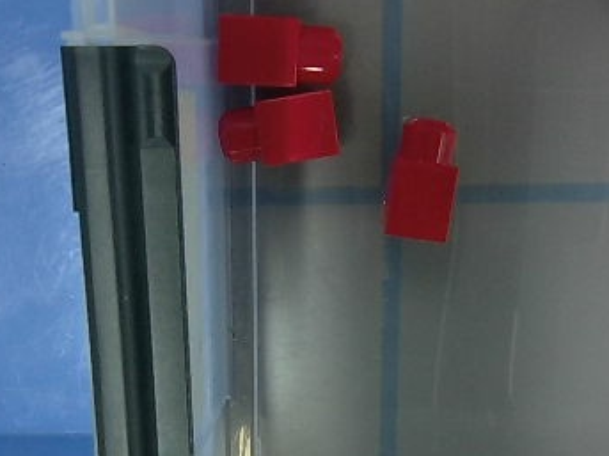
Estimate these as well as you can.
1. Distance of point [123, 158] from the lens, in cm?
about 26.2 cm
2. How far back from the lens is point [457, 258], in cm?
about 44.5 cm
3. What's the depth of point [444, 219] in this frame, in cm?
about 39.9 cm
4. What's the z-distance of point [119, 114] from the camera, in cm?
about 26.0 cm
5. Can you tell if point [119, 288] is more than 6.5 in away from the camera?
yes
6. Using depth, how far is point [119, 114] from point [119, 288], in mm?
about 55 mm
